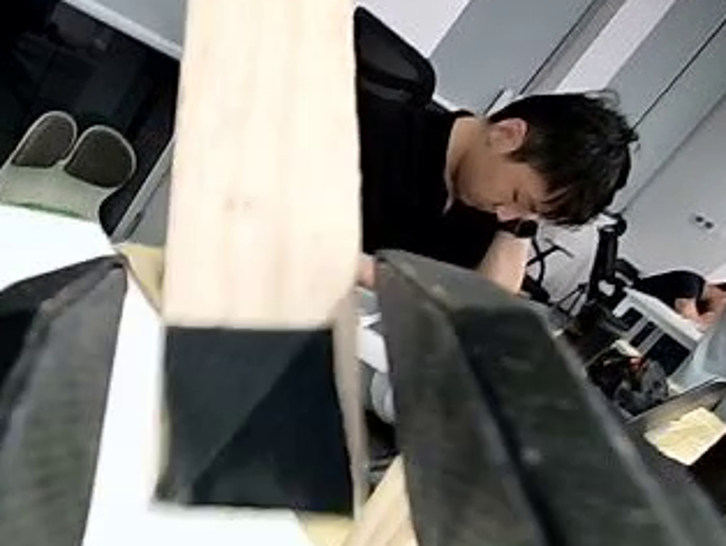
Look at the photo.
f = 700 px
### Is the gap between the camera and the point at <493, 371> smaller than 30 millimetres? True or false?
False

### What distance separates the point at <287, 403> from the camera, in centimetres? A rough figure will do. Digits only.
10

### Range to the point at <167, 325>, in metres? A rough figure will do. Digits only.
0.10

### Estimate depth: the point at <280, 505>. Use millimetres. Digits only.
94

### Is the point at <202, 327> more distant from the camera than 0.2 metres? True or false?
False

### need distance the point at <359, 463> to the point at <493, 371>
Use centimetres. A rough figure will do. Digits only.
4

